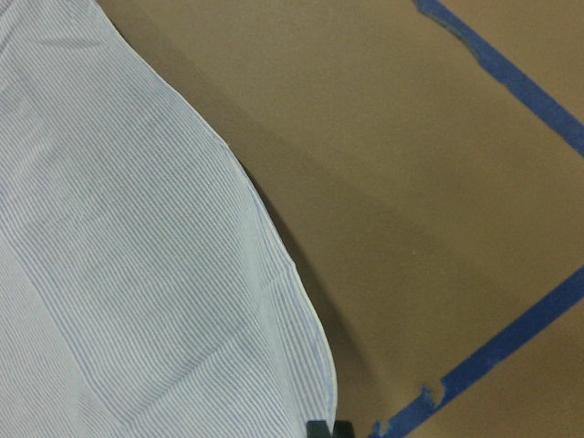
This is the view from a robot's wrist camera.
lens-to-pixel 79,388 distance (meters): 0.252
distance camera to pixel 569,362 (meters): 0.183
point-to-point distance pixel 79,388–pixel 96,338 (meters): 0.033
distance camera to pixel 140,206 (meters): 0.250
distance between pixel 140,206 and pixel 484,192 (meters): 0.187
spatial distance pixel 569,362 to pixel 191,301 (meters): 0.186
